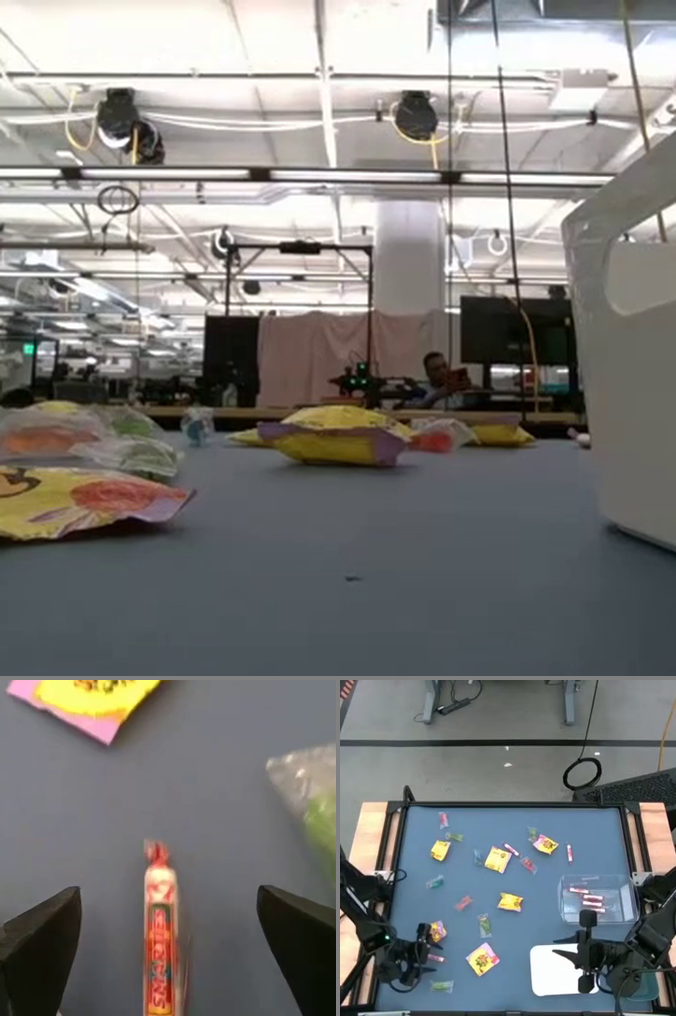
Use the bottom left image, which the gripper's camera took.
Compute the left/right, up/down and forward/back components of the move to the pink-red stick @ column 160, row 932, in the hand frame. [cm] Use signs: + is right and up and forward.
[-0.2, -1.2, 0.0]
